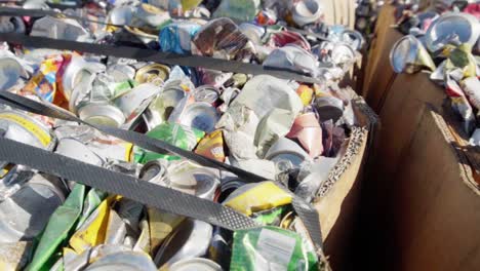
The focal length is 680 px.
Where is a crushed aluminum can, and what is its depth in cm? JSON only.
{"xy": [268, 95], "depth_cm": 89.3}
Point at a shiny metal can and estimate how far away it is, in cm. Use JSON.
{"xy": [185, 242], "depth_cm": 65.3}
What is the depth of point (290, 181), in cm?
76.3
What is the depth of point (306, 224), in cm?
68.5
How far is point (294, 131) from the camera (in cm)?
85.4
